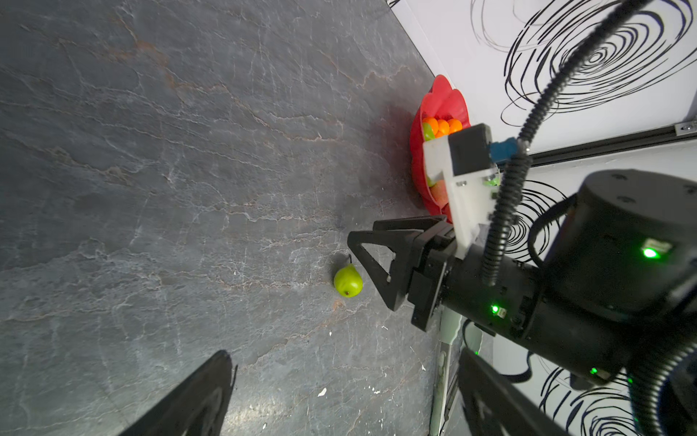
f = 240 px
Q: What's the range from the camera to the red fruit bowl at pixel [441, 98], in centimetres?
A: 43.0 centimetres.
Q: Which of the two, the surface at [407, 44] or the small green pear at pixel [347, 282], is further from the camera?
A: the surface at [407, 44]
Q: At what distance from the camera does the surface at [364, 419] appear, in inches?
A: 11.7 inches from the camera.
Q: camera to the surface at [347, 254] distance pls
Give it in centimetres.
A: Depth: 29.1 centimetres.
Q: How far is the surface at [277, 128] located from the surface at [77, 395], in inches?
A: Looks like 8.5 inches.
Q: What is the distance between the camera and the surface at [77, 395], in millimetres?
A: Maybe 135 millimetres.
